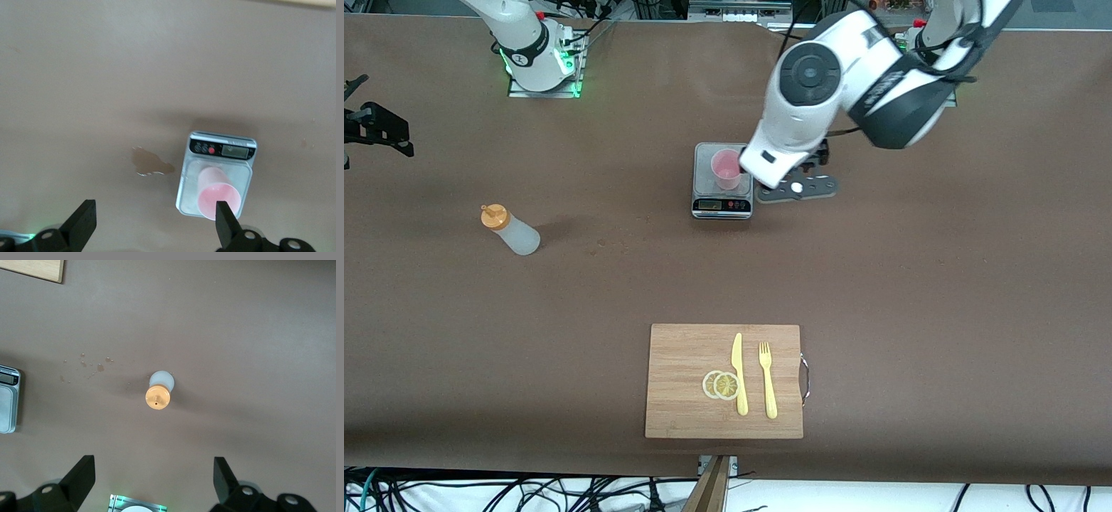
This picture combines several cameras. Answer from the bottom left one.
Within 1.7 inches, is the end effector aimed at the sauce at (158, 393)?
yes

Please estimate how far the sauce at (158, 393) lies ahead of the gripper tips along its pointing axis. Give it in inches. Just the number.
10.7

